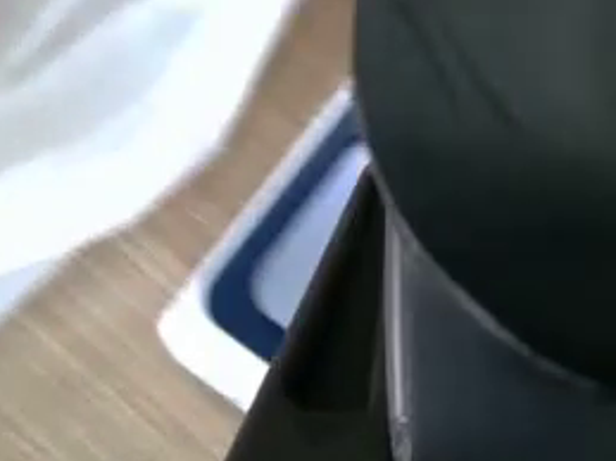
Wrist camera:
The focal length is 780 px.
The distance between the camera and the scanner located at column 277, row 272 comes out to 24.7 cm.
In the comparison between the spot at pixel column 279, row 400 and the spot at pixel column 122, row 198, the closer to the camera is the spot at pixel column 279, row 400.
Taking depth into account, the scanner located at column 277, row 272 and the spot at pixel column 341, row 400 are 15.9 cm apart.
From the viewpoint of this photo, the spot at pixel column 341, row 400 is 8.8 cm away.
Comparing the spot at pixel column 317, row 390 and the spot at pixel column 5, row 134, the more distant object is the spot at pixel column 5, row 134.
